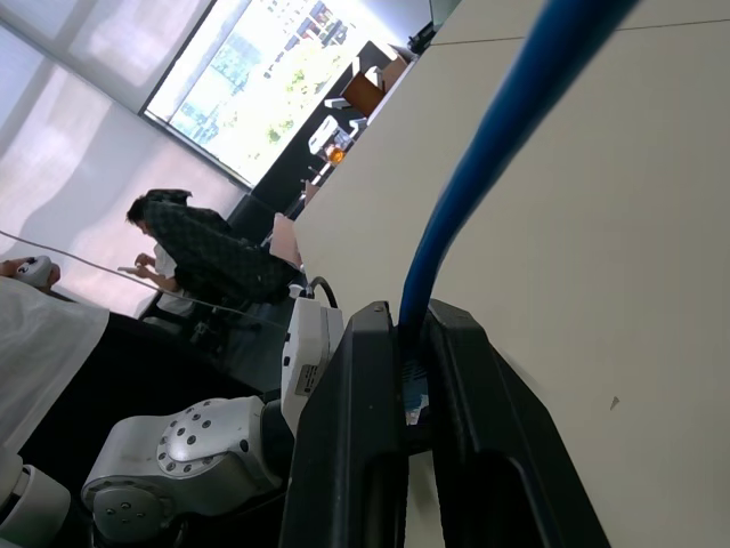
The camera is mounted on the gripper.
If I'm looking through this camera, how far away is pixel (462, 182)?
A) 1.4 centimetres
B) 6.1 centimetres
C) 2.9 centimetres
B) 6.1 centimetres
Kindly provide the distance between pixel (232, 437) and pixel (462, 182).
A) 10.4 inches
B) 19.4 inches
A) 10.4 inches
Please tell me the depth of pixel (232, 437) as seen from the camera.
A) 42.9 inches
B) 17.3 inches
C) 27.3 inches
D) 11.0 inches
D) 11.0 inches
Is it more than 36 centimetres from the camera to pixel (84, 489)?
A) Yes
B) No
B) No
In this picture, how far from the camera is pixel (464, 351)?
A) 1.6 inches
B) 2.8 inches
B) 2.8 inches
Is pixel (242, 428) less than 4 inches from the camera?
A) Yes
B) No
B) No
